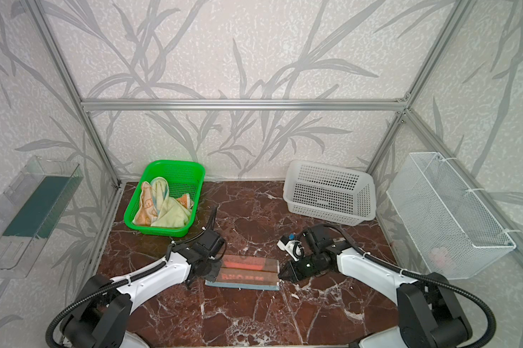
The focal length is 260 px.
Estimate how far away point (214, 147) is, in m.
1.145
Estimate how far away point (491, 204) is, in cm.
66.7
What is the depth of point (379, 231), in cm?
106.7
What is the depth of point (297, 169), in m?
1.190
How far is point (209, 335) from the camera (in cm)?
81.2
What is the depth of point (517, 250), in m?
0.592
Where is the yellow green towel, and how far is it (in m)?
(171, 213), 1.038 m
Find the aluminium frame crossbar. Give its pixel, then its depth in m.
(226, 104), 0.967 m
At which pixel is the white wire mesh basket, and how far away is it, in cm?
(448, 241), 78.7 cm
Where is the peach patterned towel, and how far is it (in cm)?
(146, 213), 103.4 cm
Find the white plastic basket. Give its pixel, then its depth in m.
(346, 196), 1.175 m
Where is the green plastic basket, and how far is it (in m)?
(164, 201), 1.066 m
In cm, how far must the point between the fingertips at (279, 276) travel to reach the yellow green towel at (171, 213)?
47.7
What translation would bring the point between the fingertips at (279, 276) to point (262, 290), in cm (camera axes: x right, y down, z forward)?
-5.2, 5.7, 3.5
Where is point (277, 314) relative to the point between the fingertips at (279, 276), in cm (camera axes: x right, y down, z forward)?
-0.8, 11.9, -1.7
